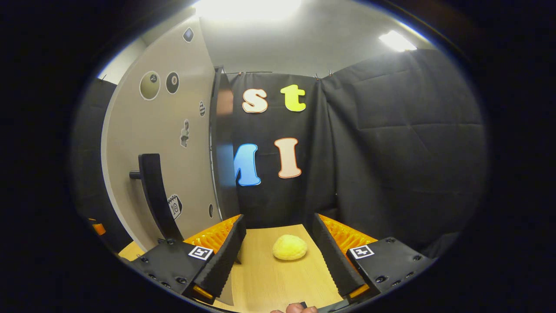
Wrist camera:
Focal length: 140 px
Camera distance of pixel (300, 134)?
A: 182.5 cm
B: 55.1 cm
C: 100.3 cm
C: 100.3 cm
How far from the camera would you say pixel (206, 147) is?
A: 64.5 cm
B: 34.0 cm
B: 34.0 cm
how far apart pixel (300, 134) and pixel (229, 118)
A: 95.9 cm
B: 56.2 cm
B: 56.2 cm
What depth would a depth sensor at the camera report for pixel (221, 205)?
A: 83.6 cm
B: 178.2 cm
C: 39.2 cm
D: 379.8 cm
C: 39.2 cm
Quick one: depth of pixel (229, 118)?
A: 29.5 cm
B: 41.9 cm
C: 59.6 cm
C: 59.6 cm
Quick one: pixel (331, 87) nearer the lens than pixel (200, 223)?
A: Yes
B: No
B: No
